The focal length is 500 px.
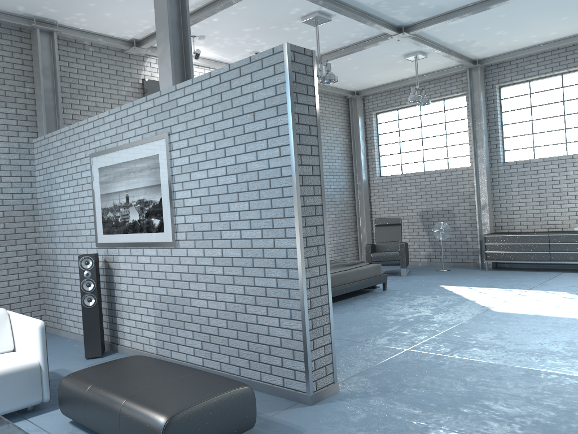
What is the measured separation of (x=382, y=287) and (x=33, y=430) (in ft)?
19.4

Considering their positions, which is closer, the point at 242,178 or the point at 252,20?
the point at 242,178

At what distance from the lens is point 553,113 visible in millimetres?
9134

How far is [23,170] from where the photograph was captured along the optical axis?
252 inches

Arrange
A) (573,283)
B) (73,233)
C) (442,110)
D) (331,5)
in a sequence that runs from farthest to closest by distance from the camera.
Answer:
(442,110)
(573,283)
(331,5)
(73,233)

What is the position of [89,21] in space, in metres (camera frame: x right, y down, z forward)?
(-2.60, -2.55, 6.53)

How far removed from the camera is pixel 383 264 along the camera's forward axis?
9.49 metres

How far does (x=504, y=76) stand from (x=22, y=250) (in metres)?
8.66

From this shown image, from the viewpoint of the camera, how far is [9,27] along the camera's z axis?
6.33m

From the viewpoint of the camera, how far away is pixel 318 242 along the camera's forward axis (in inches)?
141

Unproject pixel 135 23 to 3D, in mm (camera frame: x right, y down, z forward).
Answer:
(-2061, -2591, 6708)

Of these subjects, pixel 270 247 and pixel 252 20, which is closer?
pixel 270 247

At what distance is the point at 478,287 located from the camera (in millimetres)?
7613

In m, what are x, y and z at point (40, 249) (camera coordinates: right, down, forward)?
(-3.23, 0.42, 6.49)

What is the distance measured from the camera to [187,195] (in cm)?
430

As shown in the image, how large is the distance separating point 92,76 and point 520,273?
7.67 meters

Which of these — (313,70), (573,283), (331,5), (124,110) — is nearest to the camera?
(313,70)

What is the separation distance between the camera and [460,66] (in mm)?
9840

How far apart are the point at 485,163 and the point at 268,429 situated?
309 inches

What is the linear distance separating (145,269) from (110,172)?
3.62ft

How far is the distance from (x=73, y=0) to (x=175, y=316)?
159 inches

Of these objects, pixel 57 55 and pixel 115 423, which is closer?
pixel 115 423

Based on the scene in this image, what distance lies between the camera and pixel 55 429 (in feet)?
11.0
